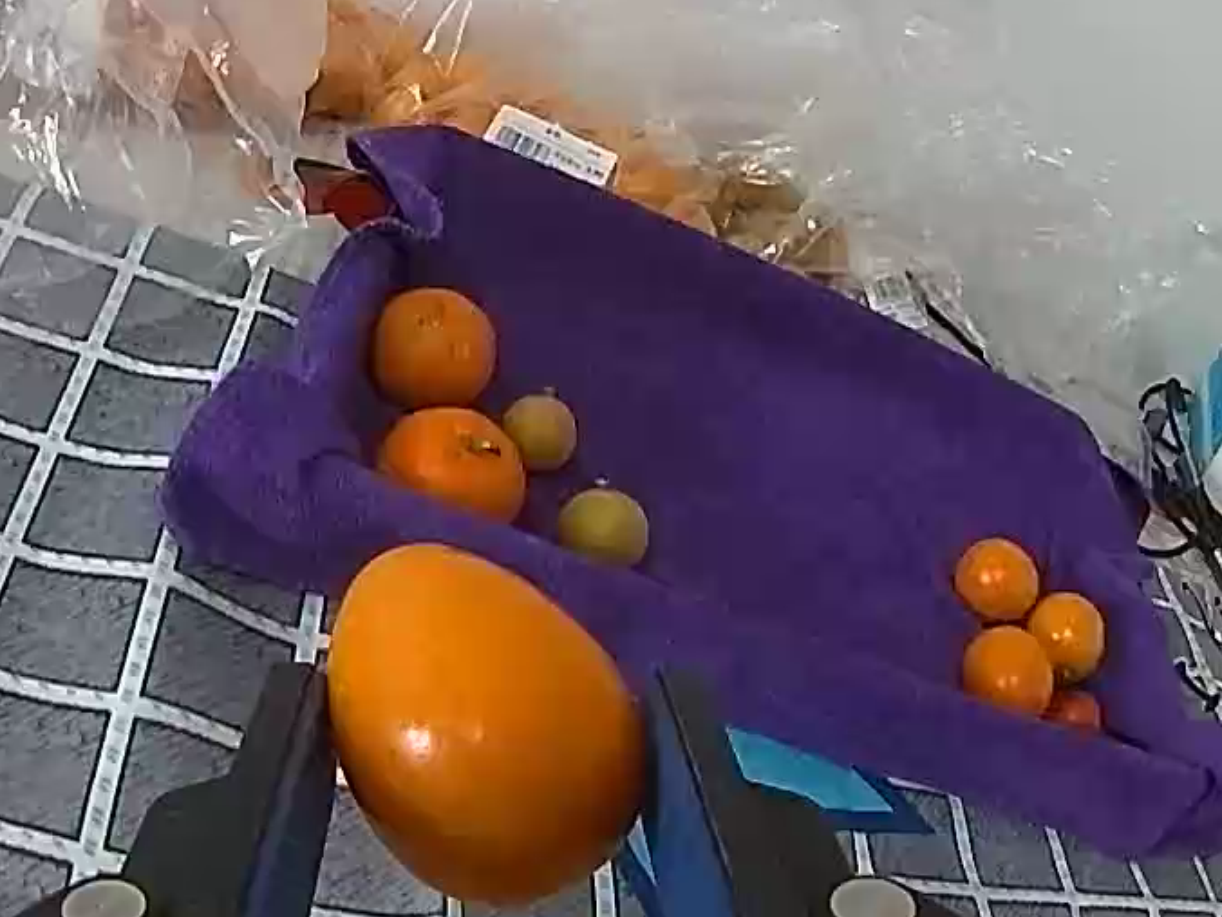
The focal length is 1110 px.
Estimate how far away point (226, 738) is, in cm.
24.9
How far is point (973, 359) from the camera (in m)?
0.463
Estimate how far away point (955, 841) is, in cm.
30.6
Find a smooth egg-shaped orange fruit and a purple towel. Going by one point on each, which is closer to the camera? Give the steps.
Smooth egg-shaped orange fruit: at (485, 737), depth ≈ 10.3 cm
Purple towel: at (807, 451), depth ≈ 41.8 cm
Comparison: 10.3 < 41.8
Answer: smooth egg-shaped orange fruit
